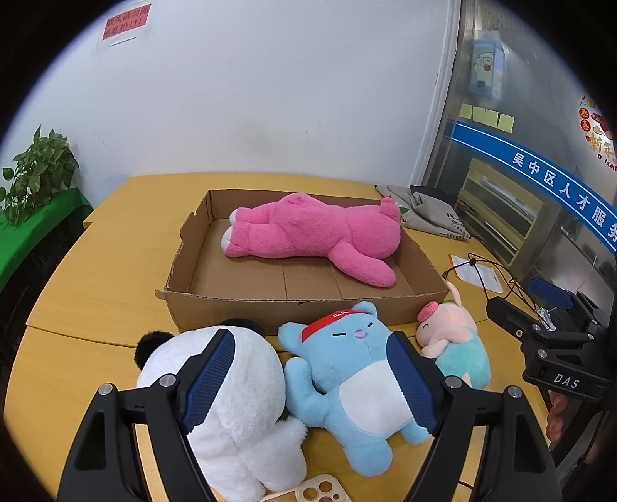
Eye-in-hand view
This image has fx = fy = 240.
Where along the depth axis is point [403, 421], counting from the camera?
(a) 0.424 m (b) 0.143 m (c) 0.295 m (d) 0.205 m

d

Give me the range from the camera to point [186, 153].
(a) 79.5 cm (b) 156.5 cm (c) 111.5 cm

a

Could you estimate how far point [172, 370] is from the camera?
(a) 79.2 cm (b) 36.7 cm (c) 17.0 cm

c

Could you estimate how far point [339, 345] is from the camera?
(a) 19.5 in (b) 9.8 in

b

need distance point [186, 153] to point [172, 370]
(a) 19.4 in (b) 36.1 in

b

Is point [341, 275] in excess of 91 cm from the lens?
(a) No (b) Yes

a

